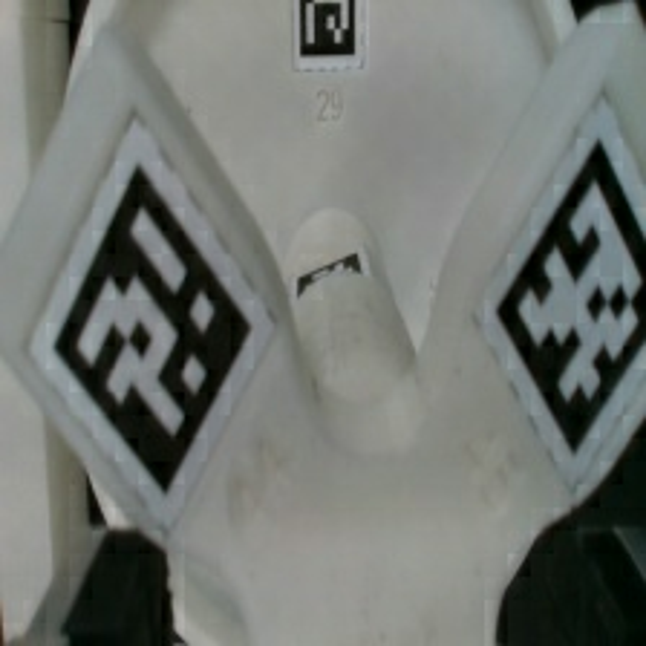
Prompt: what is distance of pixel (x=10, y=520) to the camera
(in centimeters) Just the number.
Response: 16.8

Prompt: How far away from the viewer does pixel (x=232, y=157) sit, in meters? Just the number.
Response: 0.173

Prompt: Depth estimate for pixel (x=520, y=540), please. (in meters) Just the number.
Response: 0.074

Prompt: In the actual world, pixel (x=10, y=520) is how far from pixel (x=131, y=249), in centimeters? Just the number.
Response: 14.5

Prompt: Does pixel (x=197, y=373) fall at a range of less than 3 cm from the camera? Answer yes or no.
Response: No.

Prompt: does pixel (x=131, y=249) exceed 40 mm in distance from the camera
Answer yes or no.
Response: Yes.

